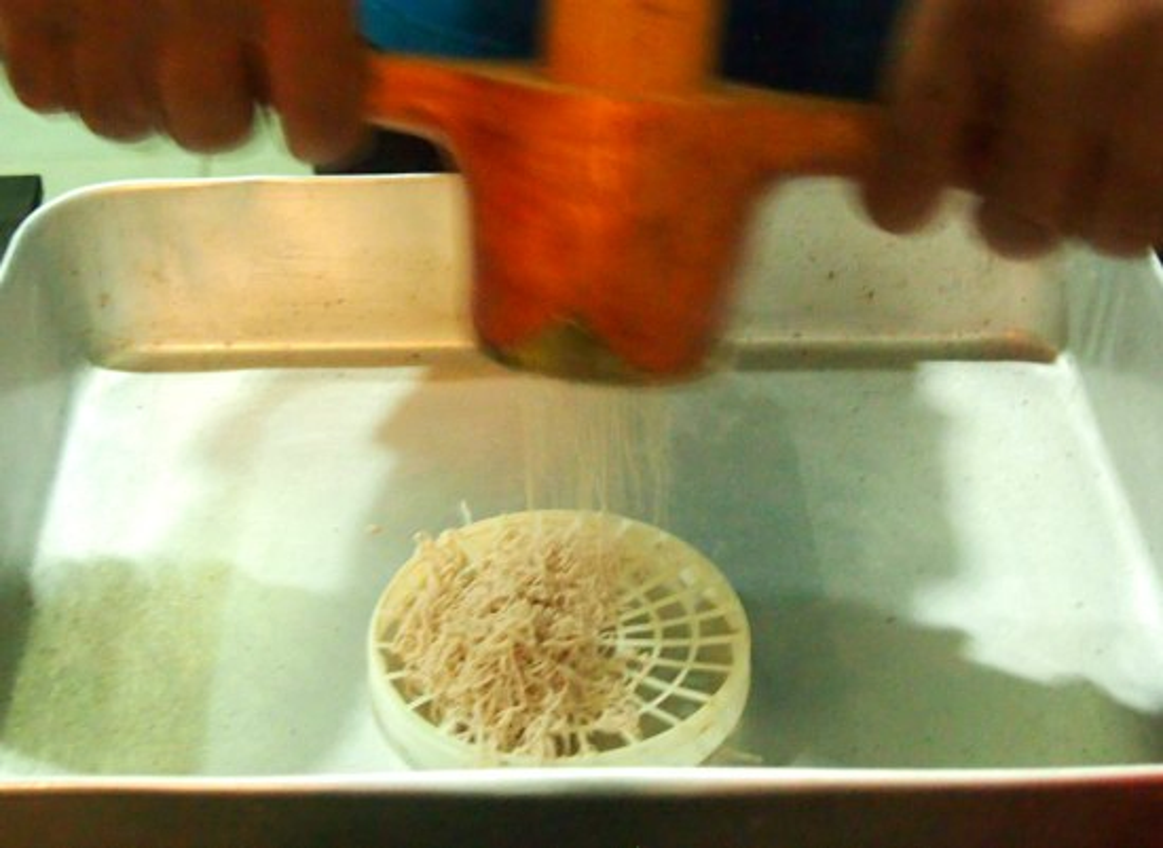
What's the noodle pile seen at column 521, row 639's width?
0.094 m.

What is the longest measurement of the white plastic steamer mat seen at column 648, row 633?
0.140 m.

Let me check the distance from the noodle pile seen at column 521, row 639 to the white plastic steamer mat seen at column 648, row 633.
0.053 m.

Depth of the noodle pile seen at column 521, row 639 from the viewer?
0.832 m.

